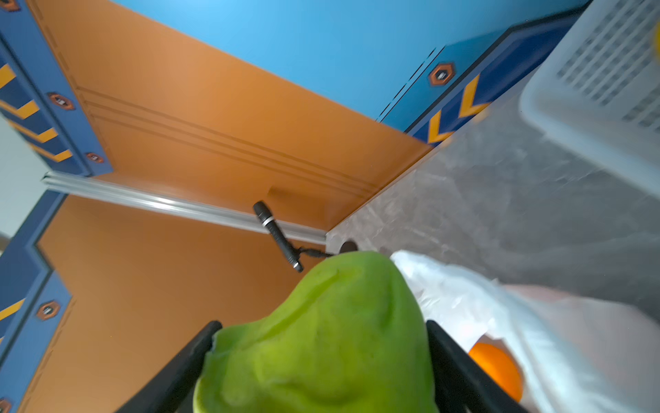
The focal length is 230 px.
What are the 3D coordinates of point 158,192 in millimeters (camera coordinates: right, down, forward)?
(-561, -25, 793)

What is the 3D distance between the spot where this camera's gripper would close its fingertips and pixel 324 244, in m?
0.943

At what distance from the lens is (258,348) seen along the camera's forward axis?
0.078 metres

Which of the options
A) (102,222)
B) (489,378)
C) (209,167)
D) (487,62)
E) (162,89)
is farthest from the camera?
(102,222)

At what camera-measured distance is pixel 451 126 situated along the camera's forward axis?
51.3cm

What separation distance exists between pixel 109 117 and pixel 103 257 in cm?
41.6

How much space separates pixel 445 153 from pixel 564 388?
1.370ft

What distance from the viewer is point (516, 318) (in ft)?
0.616

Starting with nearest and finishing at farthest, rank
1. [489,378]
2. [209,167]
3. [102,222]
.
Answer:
[489,378]
[209,167]
[102,222]

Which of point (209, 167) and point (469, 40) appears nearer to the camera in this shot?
point (469, 40)

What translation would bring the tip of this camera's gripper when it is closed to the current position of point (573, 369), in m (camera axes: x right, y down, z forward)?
(0.174, 0.059, 0.065)

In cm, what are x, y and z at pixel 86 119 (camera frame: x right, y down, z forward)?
(-54.4, -17.3, 53.2)

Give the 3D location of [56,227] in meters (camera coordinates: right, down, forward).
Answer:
(-0.782, 0.076, 0.679)

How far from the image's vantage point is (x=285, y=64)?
0.413 m

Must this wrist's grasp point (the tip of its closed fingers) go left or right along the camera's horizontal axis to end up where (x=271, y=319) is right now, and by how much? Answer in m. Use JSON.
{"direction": "left", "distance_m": 0.018}

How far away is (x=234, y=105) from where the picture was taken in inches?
19.23

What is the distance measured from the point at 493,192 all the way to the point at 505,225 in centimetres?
5.8

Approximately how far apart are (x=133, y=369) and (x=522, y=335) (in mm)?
871

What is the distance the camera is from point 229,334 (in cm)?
8.7

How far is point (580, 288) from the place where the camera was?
0.275 meters

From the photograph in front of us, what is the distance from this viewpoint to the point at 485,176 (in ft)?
1.348

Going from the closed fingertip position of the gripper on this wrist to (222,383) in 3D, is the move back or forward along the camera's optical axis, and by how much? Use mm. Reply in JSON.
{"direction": "back", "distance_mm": 19}

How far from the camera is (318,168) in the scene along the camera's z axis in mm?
656

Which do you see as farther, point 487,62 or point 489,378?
point 487,62

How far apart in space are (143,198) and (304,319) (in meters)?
0.936

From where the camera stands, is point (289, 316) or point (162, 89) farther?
point (162, 89)

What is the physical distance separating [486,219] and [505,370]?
20.4 centimetres
